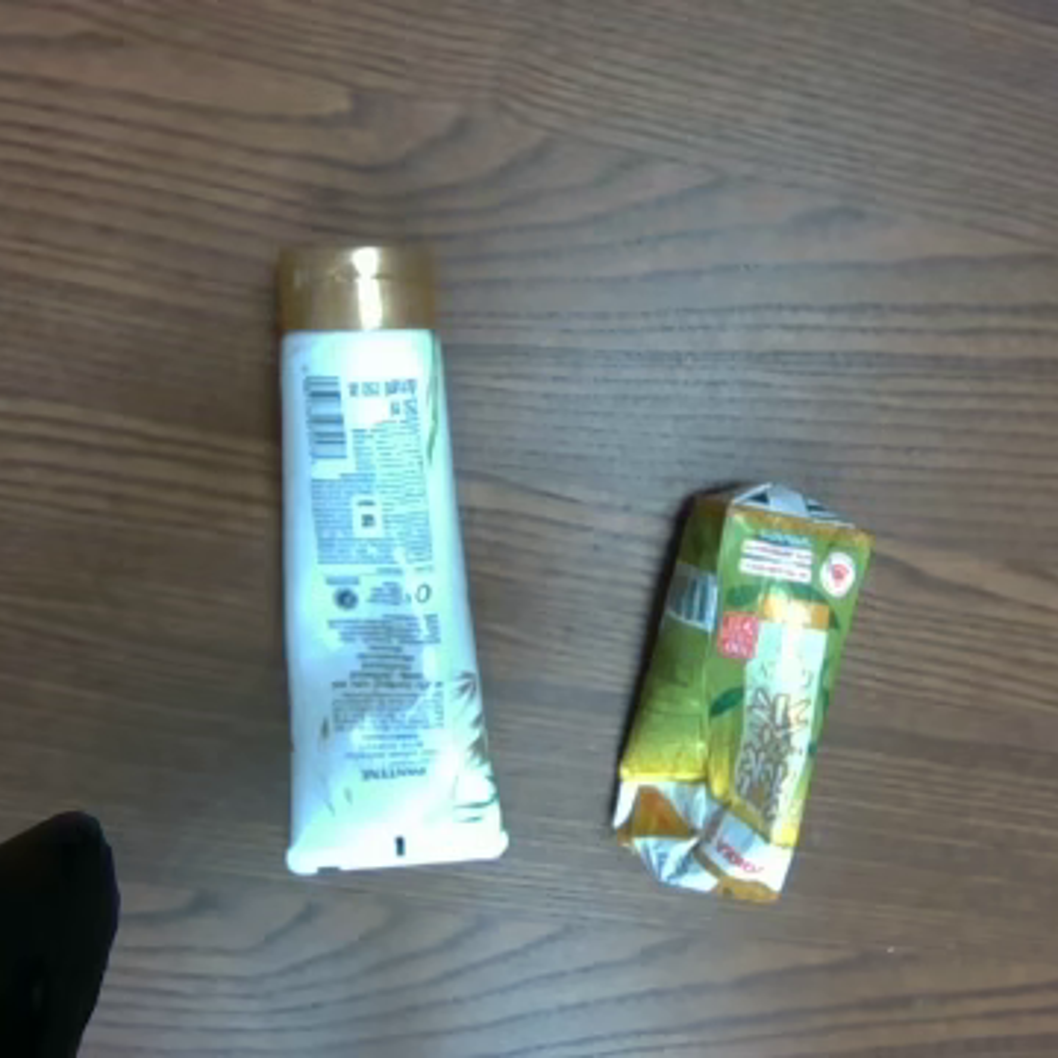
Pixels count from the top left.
Question: Now find how far the white tube at (395, 783) is from the barcode at (321, 383). I need it in millimeters. Roughly is fine.
Answer: The distance is about 136 millimetres.

Question: Do you know how wide the white tube is in millimeters? Roughly is fine.
Answer: Best guess: 58 millimetres.

Question: How long is the white tube from one end to the other in millimeters? Roughly is fine.
Answer: Maybe 185 millimetres.

